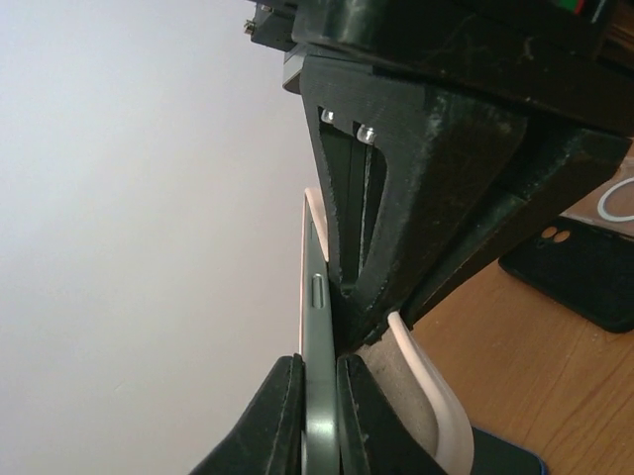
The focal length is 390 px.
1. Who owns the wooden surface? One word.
Unknown
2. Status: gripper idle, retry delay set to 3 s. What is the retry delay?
3 s
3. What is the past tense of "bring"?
The past tense of "bring" is "brought".
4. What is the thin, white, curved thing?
Probably a cable
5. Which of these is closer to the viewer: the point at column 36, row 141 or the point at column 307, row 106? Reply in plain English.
Looks like the point at column 307, row 106.
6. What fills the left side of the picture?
It looks like a plain, pale wall.
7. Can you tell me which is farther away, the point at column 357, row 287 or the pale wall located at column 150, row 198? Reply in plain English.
Farther: the pale wall located at column 150, row 198
